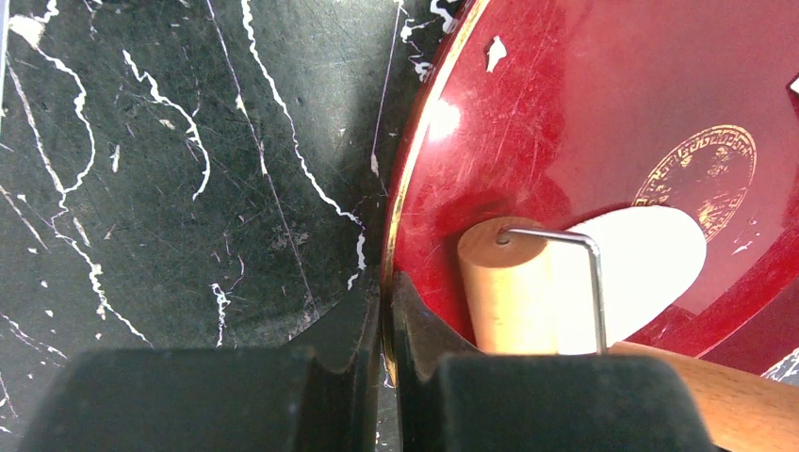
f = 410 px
Q1. Would the soft white dough @ (647, 237) be in the half of this photo touching the neighbouring image if the neighbour went on the left?
(A) yes (B) no
A1. (B) no

Q2. Turn this picture through a full turn: is the soft white dough @ (647, 237) then on the left or right of it?
(A) right (B) left
A2. (A) right

